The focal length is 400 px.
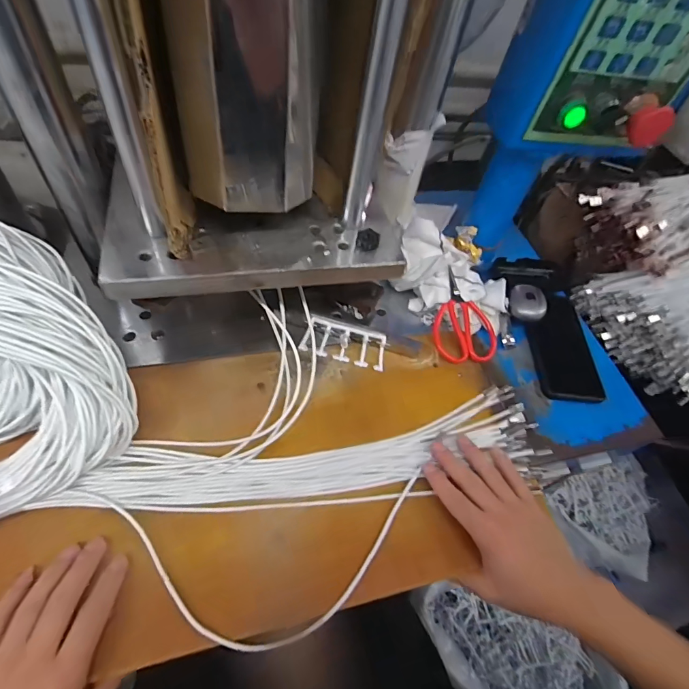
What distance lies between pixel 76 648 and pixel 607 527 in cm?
83.2

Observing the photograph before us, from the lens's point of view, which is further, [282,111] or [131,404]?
[131,404]

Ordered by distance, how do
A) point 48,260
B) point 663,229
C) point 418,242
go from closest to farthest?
point 48,260 → point 418,242 → point 663,229

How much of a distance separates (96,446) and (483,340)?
42.9cm

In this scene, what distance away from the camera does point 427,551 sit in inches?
14.83

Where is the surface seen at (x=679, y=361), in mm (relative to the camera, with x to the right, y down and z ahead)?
(464, 23, 553)

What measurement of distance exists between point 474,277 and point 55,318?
0.463m

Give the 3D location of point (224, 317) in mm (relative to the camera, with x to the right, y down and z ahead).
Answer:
(-144, -32, 478)

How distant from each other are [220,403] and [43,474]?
0.507ft

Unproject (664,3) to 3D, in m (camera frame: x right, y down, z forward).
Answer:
(0.268, -0.285, 0.334)

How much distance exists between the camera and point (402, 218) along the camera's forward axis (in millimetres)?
498

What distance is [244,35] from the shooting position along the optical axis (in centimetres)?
40.1

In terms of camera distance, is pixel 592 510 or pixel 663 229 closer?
pixel 663 229

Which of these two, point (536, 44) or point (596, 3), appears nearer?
point (596, 3)

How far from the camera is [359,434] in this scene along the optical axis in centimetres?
42.4

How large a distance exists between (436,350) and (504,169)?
22.5cm

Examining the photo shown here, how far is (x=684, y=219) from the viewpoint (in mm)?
598

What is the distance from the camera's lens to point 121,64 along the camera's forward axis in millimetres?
266

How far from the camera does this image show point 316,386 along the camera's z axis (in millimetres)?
445

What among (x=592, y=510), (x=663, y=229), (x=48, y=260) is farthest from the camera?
(x=592, y=510)

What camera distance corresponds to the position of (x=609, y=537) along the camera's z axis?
0.741m

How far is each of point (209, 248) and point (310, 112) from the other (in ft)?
0.493

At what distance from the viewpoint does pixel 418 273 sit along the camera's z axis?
518 mm
